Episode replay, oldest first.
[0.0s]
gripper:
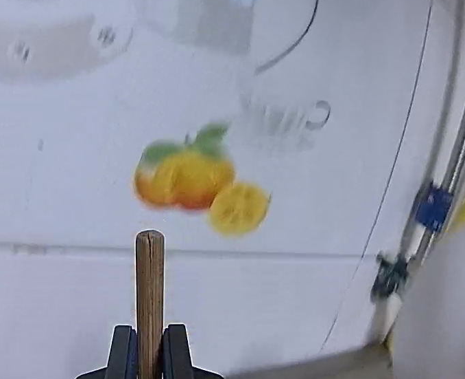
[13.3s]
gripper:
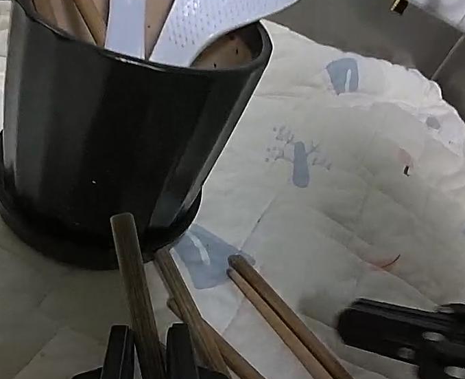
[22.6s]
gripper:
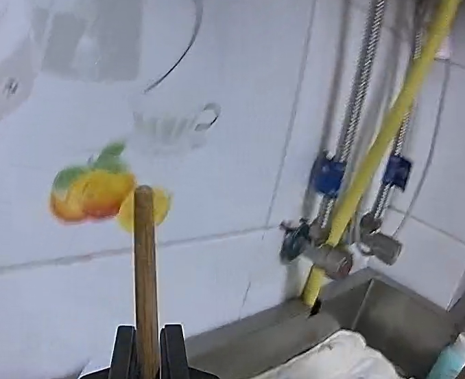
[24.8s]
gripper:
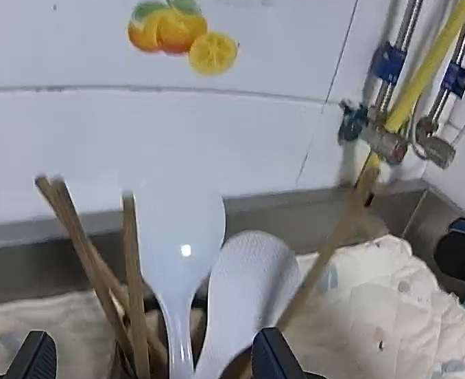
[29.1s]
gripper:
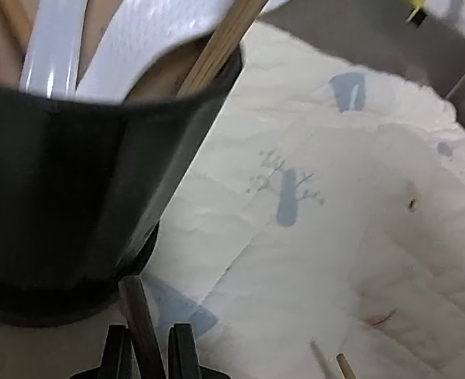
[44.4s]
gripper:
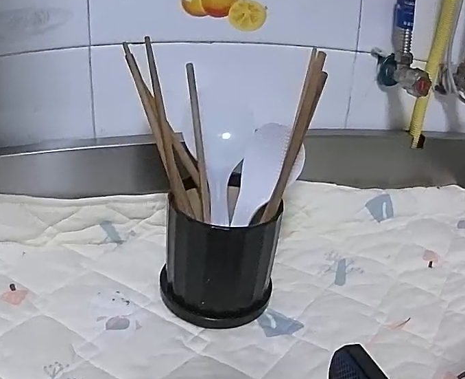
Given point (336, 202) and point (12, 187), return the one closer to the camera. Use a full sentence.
Looking at point (336, 202) and point (12, 187), the camera sits closer to point (12, 187).
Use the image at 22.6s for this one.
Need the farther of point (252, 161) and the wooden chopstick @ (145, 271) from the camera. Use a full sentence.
Of point (252, 161) and the wooden chopstick @ (145, 271), the one farther from the camera is point (252, 161).
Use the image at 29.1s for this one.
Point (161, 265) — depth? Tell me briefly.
In camera coordinates, point (161, 265) has a depth of 19.2 centimeters.
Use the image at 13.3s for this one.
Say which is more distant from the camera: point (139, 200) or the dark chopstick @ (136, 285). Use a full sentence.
Comparing the dark chopstick @ (136, 285) and point (139, 200), the more distant object is point (139, 200).
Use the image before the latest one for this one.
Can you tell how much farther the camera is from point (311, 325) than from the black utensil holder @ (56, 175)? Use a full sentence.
Taking the black utensil holder @ (56, 175) as the reference, point (311, 325) is farther away by 12.0 centimeters.
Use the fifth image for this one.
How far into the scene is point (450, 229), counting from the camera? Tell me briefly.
The picture puts point (450, 229) at a depth of 33.8 centimeters.
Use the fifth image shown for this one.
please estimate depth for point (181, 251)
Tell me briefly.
The depth of point (181, 251) is 20.3 centimeters.
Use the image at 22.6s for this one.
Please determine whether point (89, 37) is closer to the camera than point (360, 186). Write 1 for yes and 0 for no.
1
